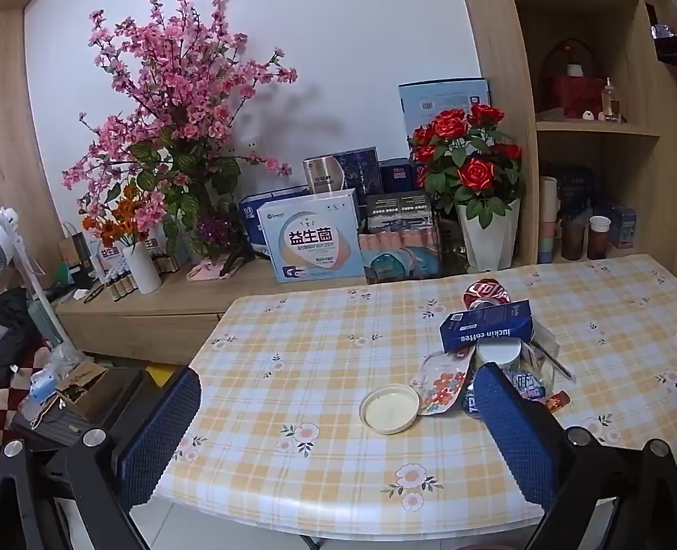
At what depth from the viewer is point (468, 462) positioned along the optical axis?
367 millimetres

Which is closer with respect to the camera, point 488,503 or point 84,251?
point 488,503

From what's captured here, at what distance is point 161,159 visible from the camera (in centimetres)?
100.9

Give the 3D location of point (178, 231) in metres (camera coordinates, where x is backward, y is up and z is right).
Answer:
(-1.120, 0.156, -0.578)

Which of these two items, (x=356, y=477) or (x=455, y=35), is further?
(x=455, y=35)

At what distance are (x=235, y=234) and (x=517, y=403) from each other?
1166mm

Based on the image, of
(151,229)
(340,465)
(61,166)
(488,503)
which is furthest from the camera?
(61,166)

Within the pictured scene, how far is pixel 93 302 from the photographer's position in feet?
3.966

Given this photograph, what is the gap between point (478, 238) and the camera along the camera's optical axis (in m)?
0.776

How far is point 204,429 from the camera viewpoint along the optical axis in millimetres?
494

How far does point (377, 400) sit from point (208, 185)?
1007 mm

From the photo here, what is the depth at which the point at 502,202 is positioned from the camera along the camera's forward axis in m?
0.652

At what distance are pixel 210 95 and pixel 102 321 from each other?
986 millimetres

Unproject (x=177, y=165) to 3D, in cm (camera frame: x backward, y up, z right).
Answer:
(-94.3, 34.5, -50.9)

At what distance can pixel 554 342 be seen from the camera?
0.498 metres

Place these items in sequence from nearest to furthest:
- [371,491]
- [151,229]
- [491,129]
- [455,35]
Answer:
[371,491]
[491,129]
[455,35]
[151,229]

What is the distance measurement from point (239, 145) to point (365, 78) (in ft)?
1.655

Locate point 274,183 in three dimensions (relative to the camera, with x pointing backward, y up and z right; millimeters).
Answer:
(-1166, 329, -231)

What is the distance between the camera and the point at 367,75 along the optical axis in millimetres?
935

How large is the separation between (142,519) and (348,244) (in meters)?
1.102

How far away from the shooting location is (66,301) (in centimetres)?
127.2

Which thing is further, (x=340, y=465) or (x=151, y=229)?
(x=151, y=229)

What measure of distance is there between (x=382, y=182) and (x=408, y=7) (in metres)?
0.597
